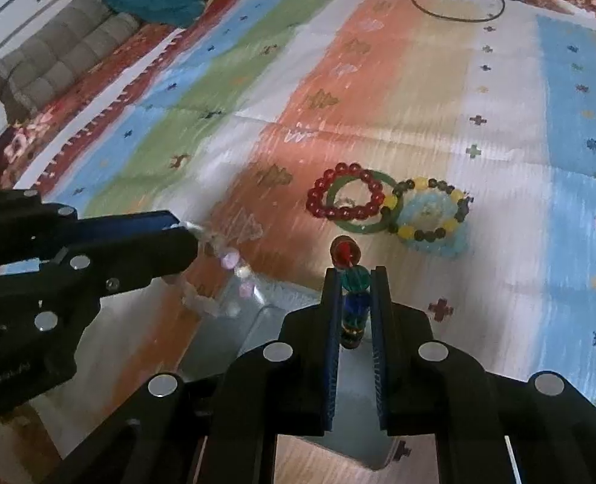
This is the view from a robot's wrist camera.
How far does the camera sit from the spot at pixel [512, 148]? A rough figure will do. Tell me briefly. About 329mm from the camera.
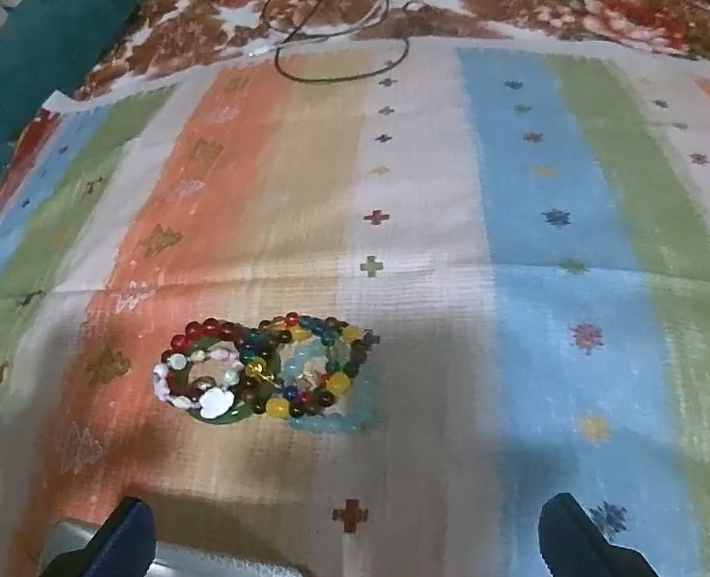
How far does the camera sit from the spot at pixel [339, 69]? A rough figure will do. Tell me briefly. About 559mm from the camera.
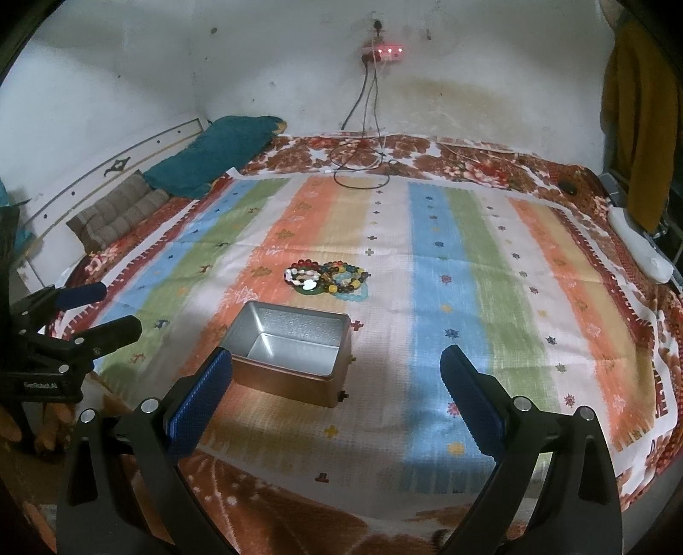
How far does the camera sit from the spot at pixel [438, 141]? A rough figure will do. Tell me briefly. About 929mm from the camera.
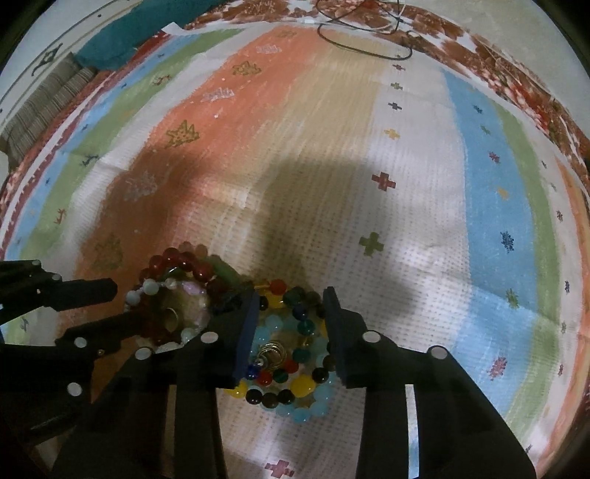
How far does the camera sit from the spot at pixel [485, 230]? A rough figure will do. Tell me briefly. About 146mm from the camera.
